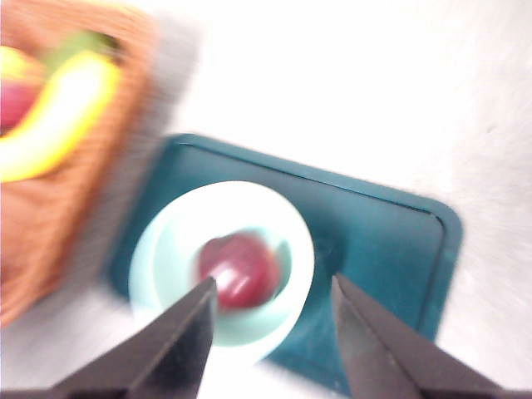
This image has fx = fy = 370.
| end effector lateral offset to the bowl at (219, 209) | left 41mm |
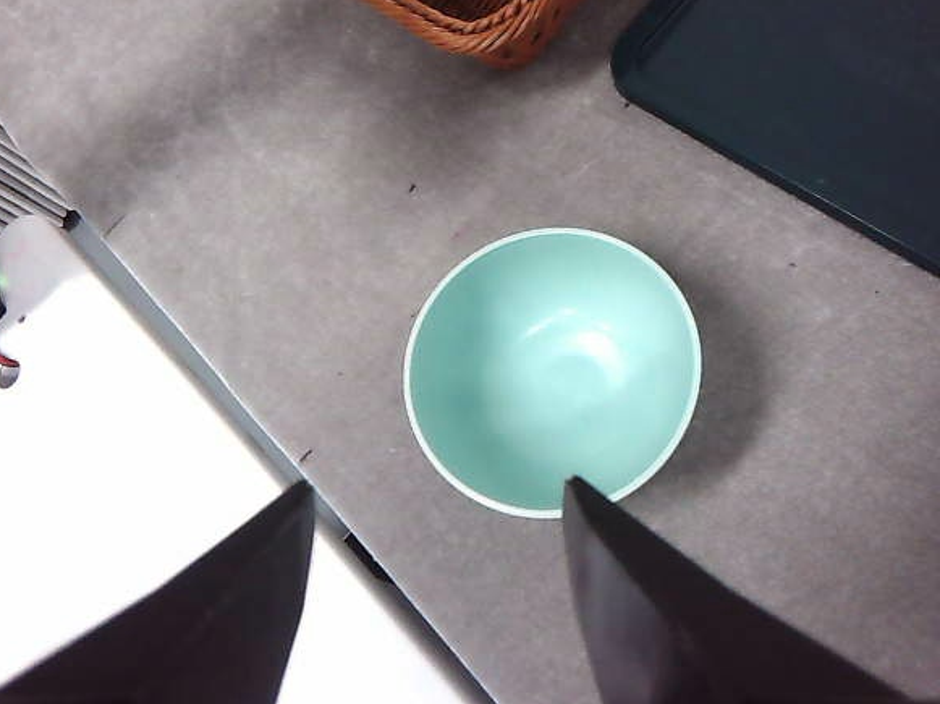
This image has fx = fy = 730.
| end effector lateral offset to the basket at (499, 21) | right 30mm |
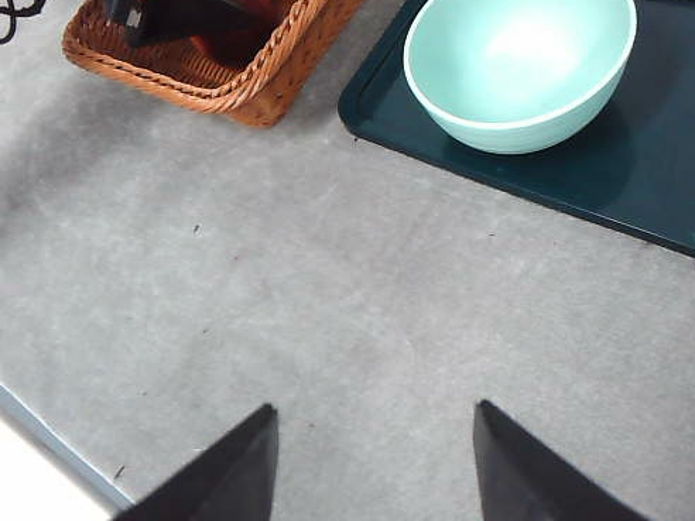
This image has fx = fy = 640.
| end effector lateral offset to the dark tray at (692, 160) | right 167mm |
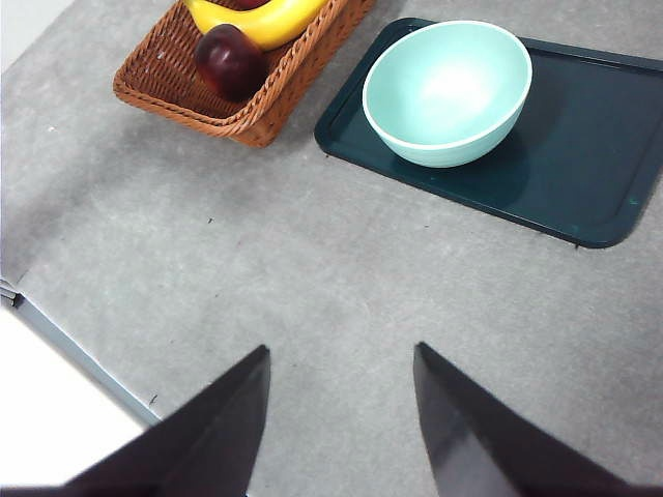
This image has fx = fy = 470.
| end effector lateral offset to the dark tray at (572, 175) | right 166mm |
